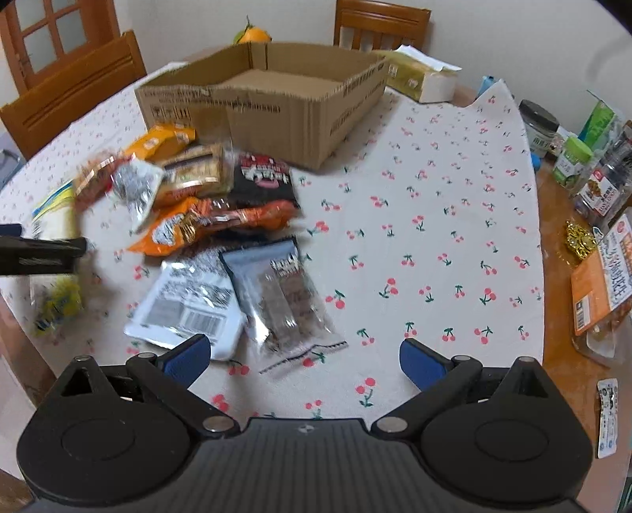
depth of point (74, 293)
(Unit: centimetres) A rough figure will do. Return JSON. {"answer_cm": 17}
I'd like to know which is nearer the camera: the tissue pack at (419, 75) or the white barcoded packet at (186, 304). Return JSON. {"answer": "white barcoded packet"}
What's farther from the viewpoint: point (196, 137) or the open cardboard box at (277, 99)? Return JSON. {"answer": "point (196, 137)"}
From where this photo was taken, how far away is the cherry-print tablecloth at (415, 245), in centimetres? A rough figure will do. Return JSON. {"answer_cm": 23}
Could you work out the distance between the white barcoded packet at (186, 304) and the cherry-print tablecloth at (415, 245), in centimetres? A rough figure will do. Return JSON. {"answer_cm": 18}
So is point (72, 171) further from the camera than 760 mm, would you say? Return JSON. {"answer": false}
